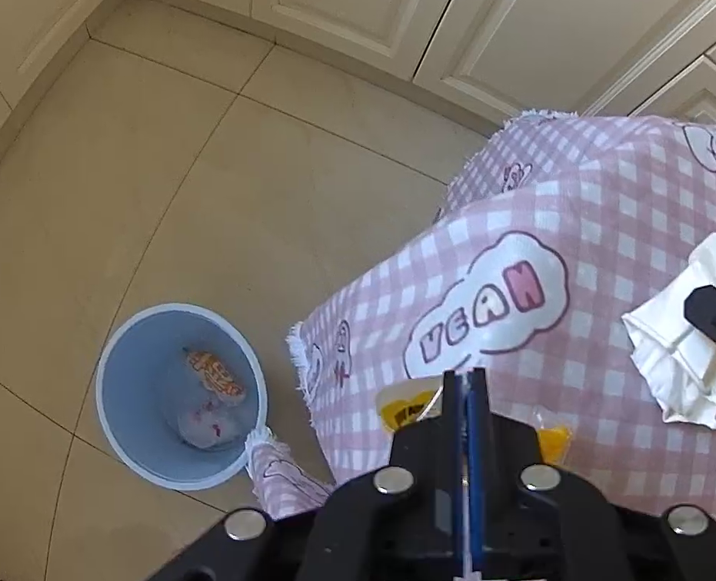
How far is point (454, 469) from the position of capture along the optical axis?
0.086 metres

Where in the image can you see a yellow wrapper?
(405, 411)

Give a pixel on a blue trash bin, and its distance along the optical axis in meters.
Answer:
(174,390), 0.787 meters

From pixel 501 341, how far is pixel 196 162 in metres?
0.884

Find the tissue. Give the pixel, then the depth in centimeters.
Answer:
[694,336], 16.5 centimeters

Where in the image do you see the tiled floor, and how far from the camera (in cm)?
[148,167], 90.9 cm

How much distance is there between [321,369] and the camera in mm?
439

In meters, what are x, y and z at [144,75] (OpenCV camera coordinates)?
(-0.528, -0.482, 0.951)

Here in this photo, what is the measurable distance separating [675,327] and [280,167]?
2.885 ft

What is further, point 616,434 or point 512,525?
point 616,434

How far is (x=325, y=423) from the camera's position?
381mm

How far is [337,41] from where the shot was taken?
3.025 feet

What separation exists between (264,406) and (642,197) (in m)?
0.513

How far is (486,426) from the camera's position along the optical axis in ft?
0.310

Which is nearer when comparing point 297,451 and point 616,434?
point 616,434

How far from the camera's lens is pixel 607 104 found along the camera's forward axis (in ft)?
2.498

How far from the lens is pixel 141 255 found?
0.869 m

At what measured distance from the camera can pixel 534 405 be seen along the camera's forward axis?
0.189 m

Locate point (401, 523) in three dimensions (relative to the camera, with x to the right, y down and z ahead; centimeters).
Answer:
(0.6, 4.0, 7.5)

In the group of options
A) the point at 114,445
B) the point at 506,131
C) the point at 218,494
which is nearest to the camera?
the point at 506,131

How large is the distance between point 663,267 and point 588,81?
0.684m
